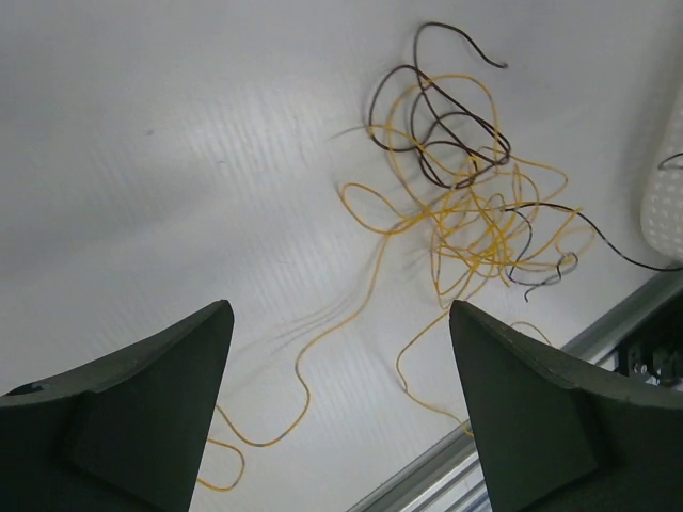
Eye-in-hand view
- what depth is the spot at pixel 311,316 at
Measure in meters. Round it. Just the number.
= 0.26
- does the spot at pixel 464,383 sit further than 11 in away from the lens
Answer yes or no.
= no
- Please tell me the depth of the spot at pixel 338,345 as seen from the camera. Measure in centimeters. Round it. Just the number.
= 28
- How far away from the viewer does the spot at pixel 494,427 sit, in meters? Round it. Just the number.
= 0.10
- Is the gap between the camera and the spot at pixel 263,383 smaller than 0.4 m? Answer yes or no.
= yes
